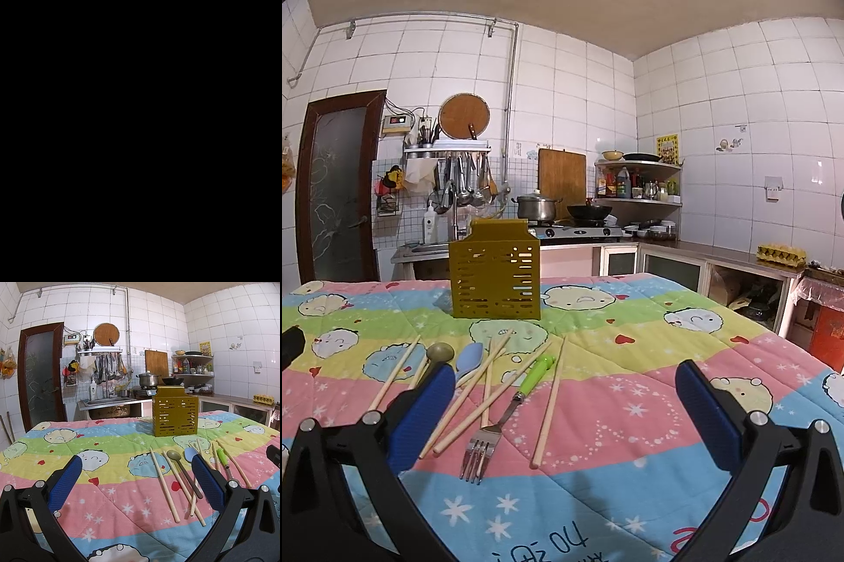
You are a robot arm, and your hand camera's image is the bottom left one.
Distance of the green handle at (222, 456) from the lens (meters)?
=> 0.272 meters
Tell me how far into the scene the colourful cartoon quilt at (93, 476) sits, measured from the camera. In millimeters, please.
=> 246 millimeters
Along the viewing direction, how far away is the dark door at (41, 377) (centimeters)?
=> 127.2 centimeters
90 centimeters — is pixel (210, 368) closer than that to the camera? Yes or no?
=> No
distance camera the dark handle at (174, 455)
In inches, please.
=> 11.8 inches
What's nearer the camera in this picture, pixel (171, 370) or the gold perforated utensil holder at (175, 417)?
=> The gold perforated utensil holder at (175, 417)
